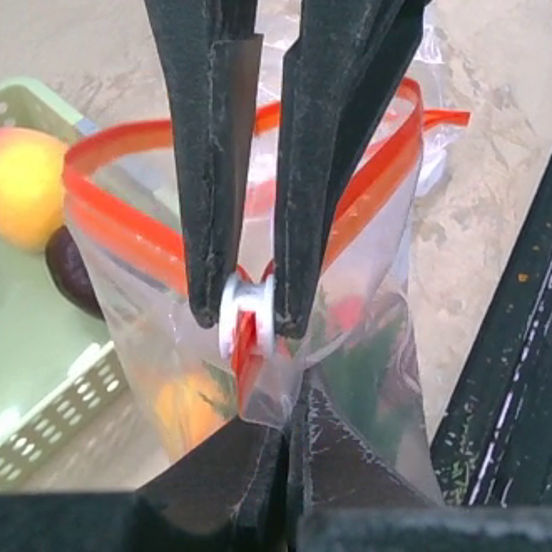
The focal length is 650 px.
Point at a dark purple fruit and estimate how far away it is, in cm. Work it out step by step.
Location: (67, 270)
Endpoints: (53, 234), (84, 310)
Size in pixels = √((84 - 53)² + (310 - 234)²) = 82 px
Real size ≈ 5.2 cm
Depth = focal length × real size / size in pixels = 650 × 5.2 / 82 = 41.2 cm
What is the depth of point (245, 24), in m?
0.105
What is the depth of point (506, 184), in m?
0.548
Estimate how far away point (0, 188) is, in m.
0.414
